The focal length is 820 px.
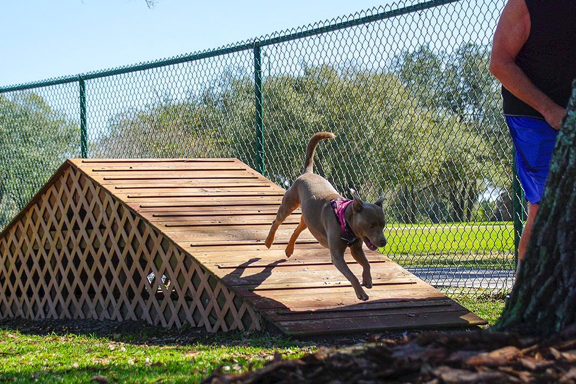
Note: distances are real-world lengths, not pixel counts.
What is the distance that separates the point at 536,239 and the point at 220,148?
7.32 meters

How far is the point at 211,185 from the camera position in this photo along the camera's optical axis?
350 inches

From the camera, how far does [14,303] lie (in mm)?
9371

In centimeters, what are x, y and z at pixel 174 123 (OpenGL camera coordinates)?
(-155, 94, -1121)

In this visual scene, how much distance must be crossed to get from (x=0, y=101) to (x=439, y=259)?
8528 millimetres

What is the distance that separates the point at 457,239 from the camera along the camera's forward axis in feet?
29.8

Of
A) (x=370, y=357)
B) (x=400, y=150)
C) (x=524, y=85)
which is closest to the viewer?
(x=370, y=357)

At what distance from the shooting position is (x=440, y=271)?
9.73 metres

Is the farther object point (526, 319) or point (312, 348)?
point (312, 348)

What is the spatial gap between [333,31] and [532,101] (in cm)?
397

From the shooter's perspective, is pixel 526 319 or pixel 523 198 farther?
pixel 523 198

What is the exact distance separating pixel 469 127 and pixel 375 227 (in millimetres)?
2057

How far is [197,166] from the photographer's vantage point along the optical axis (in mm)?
9501

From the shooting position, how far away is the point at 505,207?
304 inches

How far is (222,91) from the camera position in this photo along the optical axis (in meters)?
10.1

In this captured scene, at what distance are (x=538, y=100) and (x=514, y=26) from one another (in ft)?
1.74

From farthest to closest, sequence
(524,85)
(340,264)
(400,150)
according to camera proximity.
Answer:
(400,150)
(340,264)
(524,85)

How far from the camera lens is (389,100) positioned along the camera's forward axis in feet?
27.9

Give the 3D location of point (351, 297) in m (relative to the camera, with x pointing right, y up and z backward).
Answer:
(0.52, -0.86, -6.68)

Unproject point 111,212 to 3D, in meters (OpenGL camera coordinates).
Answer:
(-1.71, -0.20, -7.94)

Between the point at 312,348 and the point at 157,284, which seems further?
the point at 157,284

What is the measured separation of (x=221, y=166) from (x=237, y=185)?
65 cm

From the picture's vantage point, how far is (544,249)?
3.84m
